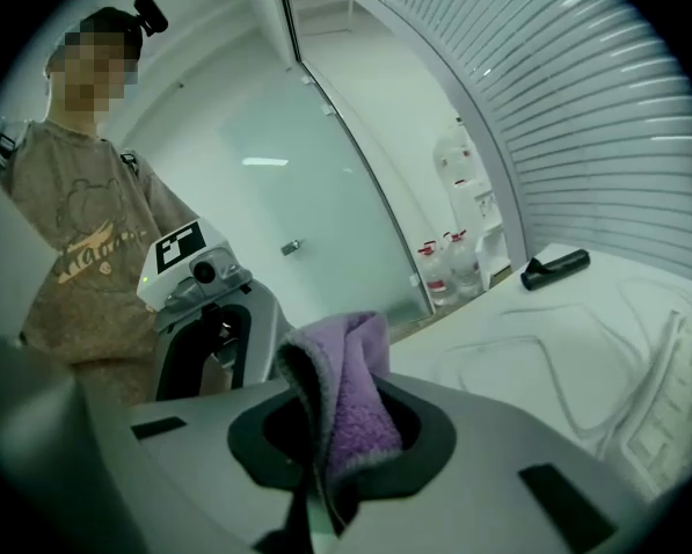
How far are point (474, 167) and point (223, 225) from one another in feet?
7.084

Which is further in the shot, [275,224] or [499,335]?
[275,224]

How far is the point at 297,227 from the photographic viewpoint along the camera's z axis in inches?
51.70

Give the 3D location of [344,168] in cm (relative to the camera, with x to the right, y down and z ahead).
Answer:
(-0.7, -75.7, 112.4)

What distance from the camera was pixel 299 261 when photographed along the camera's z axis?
54.60 inches

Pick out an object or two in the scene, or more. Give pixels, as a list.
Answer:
- folded purple cloth [347,387]

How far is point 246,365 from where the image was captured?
0.077m

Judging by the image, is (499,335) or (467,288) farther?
(467,288)

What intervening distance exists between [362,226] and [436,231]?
0.723 meters

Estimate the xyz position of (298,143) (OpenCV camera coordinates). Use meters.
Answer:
(-0.343, -0.980, 1.091)

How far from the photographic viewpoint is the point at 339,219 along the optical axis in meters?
1.248

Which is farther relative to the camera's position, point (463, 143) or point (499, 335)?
point (463, 143)

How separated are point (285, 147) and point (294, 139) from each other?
0.300 feet

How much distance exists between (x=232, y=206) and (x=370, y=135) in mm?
1317

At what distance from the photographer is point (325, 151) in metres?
1.095

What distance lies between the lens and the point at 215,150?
118.1 cm

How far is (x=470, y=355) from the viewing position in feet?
0.526

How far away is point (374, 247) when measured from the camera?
1277mm
